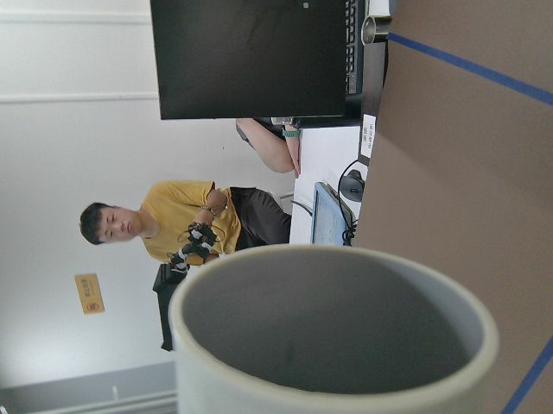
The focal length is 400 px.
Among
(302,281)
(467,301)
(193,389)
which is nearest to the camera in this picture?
(193,389)

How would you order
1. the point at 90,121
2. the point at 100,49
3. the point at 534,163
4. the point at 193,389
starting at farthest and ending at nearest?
the point at 90,121, the point at 100,49, the point at 534,163, the point at 193,389

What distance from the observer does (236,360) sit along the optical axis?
139mm

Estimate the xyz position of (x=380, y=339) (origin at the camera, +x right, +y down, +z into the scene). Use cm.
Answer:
(3.6, 4.7, 14.0)

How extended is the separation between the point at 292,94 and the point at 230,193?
1447mm

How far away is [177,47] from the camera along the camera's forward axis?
594 mm

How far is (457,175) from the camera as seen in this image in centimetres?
48.5

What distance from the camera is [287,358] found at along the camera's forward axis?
14.8 centimetres

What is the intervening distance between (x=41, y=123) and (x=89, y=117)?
0.854ft

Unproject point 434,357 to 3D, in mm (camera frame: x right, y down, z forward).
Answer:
(50, 48, 127)

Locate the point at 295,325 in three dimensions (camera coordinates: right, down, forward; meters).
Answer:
(0.006, 0.044, 0.146)

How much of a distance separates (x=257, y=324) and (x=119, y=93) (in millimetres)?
2467

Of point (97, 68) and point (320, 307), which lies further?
point (97, 68)

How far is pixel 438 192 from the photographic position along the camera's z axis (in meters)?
0.525

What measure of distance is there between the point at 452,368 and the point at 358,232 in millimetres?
660

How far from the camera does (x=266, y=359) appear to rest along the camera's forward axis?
14.6cm

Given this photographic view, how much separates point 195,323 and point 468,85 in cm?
44.4

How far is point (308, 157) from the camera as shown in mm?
1331

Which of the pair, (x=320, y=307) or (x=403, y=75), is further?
(x=403, y=75)

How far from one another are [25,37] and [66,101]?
1.201 feet

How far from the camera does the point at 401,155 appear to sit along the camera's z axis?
0.602 metres

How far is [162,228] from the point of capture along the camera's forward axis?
2.030m

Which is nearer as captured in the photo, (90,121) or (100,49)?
(100,49)
